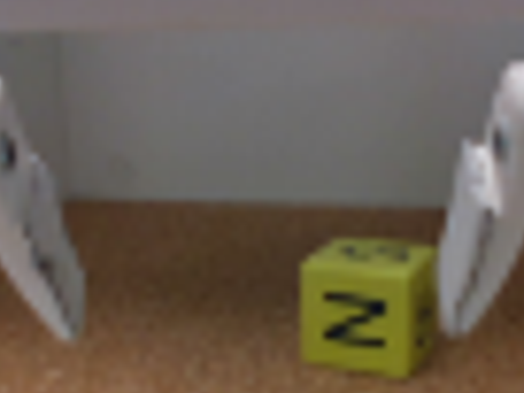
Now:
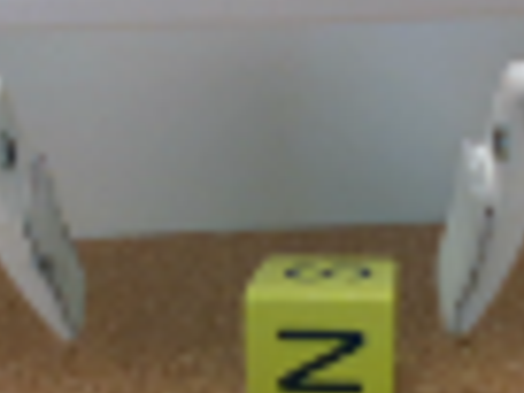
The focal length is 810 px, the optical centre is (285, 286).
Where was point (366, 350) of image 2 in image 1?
[389, 316]
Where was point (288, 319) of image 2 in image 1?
[332, 287]
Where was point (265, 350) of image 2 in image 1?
[314, 308]
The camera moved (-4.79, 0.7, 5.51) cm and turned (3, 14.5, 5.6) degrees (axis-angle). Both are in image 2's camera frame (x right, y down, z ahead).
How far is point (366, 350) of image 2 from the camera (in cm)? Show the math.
Match in image 1: (389, 316)
Lens distortion: small
Corrected for the turn = (389, 316) rotated by (-3, -14.5, -5.6) degrees = (188, 358)
Shift in x = 188 - 366 = -178 px
Pixels from centre = 188 - 285 = -97 px
Depth = (focal length * move right - pixels from centre * move ahead) / shift = (810 * (-4.79) - (-97) * 5.51) / (-178) = (-3879.9 - (-534.47)) / (-178) = -3345.43 / (-178) = 18.8 cm
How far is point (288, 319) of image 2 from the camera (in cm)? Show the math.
Match in image 1: (332, 287)
Lens distortion: small
Corrected for the turn = (332, 287) rotated by (-3, -14.5, -5.6) degrees = (127, 336)
Shift in x = 127 - 288 = -161 px
Pixels from centre = 127 - 285 = -158 px
Depth = (focal length * move right - pixels from centre * move ahead) / shift = (810 * (-4.79) - (-158) * 5.51) / (-161) = (-3879.9 - (-870.58)) / (-161) = -3009.32 / (-161) = 18.7 cm
